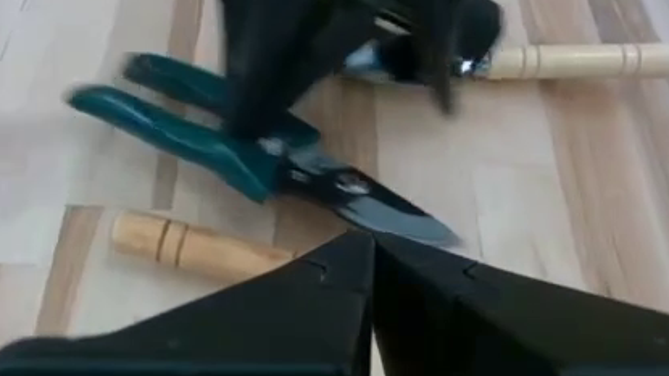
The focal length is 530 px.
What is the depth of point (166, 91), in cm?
23.7
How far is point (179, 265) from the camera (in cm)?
19.3
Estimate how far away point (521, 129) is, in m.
0.259
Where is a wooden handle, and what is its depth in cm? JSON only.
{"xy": [186, 247], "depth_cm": 19.3}
